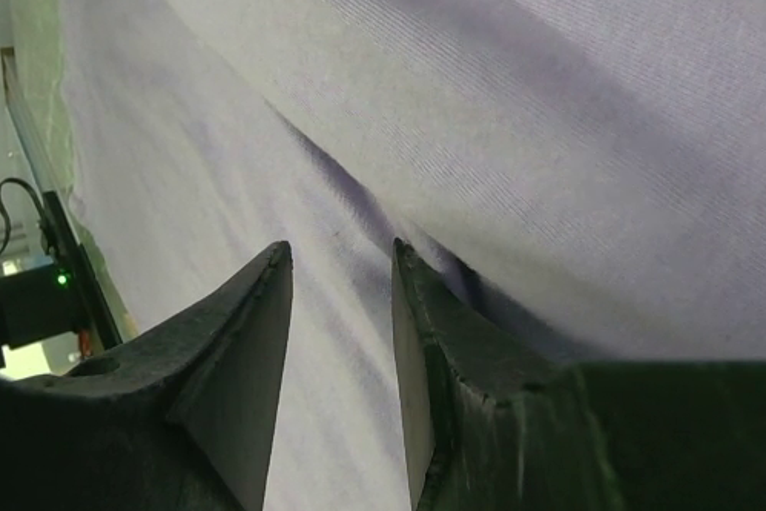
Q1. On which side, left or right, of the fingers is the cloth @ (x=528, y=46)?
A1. It's right for the cloth @ (x=528, y=46).

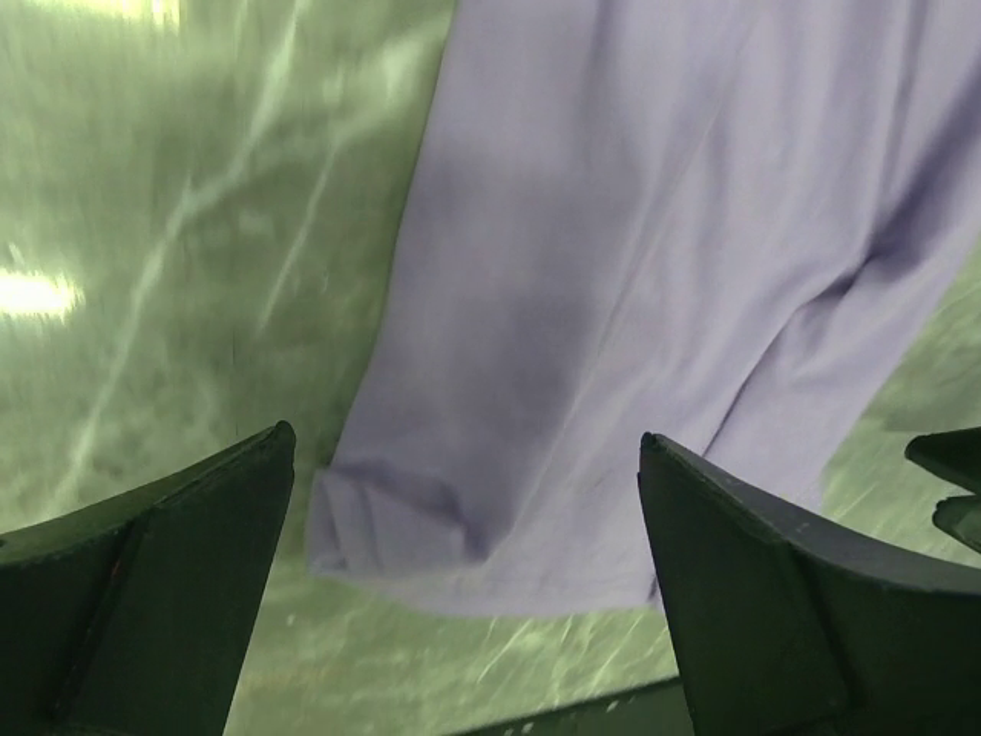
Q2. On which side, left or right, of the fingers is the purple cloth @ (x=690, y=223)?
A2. It's right for the purple cloth @ (x=690, y=223).

